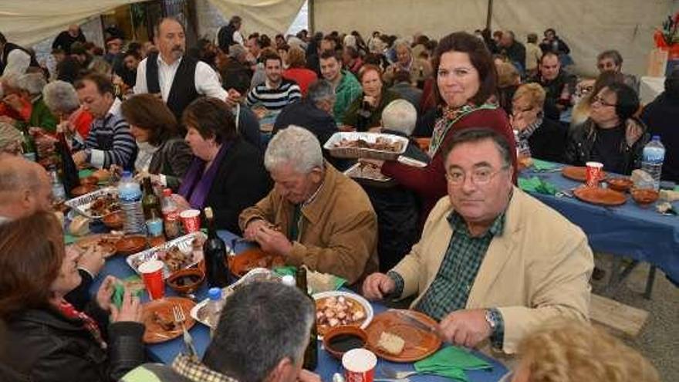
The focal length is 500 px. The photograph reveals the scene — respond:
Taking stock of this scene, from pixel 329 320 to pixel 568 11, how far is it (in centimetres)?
1145

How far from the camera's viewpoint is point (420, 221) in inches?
127

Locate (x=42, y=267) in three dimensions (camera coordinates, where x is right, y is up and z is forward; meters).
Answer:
(-1.04, -0.27, 1.76)

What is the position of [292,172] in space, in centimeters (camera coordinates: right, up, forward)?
(-25, 10, 261)

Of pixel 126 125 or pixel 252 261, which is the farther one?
pixel 126 125

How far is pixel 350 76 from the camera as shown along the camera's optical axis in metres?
6.66

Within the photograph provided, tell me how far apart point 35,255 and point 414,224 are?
2.23m

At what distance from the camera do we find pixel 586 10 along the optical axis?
35.8ft

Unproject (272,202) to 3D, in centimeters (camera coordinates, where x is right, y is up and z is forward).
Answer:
(-41, -7, 311)

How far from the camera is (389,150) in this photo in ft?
10.6

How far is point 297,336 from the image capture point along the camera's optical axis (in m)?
1.33

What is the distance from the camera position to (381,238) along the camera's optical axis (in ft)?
11.1

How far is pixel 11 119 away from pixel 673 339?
678cm

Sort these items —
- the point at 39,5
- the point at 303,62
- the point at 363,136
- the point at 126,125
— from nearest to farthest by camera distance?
the point at 363,136 < the point at 126,125 < the point at 303,62 < the point at 39,5

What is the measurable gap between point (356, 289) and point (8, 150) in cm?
294

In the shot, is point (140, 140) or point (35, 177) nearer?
point (35, 177)

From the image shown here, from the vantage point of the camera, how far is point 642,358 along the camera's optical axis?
1.14m

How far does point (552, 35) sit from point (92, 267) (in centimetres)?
1091

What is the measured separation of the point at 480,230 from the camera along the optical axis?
6.97ft

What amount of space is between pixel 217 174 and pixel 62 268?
4.89 feet

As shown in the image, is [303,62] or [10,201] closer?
[10,201]

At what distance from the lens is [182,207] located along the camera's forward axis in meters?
3.16

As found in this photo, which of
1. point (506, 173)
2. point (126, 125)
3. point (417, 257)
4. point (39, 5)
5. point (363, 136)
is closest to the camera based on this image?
point (506, 173)
